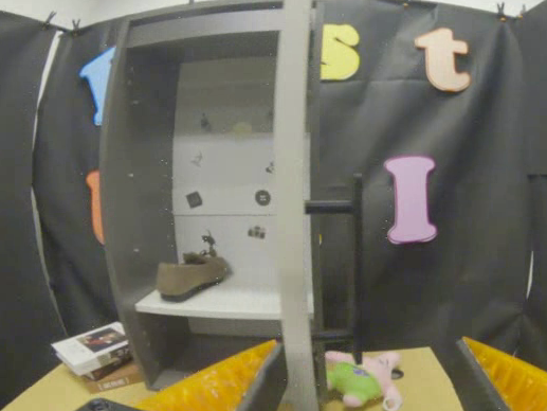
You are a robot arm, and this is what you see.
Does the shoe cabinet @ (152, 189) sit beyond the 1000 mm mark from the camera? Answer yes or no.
no
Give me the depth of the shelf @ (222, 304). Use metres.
0.554 m
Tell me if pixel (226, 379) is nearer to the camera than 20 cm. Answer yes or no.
yes
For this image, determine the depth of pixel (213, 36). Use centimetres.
46.1 cm
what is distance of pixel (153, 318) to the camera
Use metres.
0.578 m
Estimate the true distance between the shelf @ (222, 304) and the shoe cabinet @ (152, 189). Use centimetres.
27.3 cm
